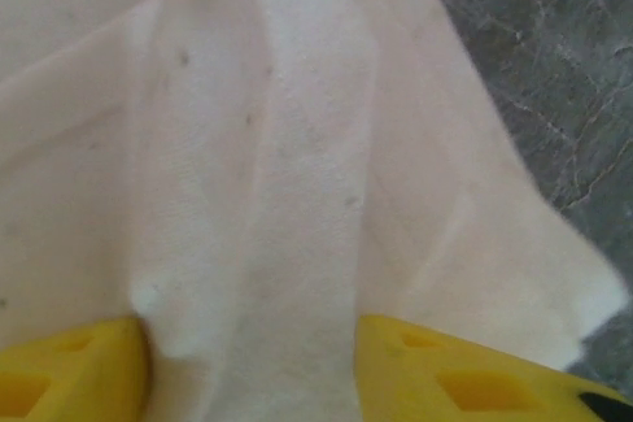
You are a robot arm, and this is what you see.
Prompt: how far do the fingers have to go forward to get to the cloth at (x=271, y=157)
Response: Roughly 1.5cm.

Prompt: What vertical offset, in the gripper frame, lies between the cloth and the gripper's approach axis?
Response: Up: 3.0cm.

Prompt: how much left or right till im lined up with the cloth
Response: Right: 0.5cm.

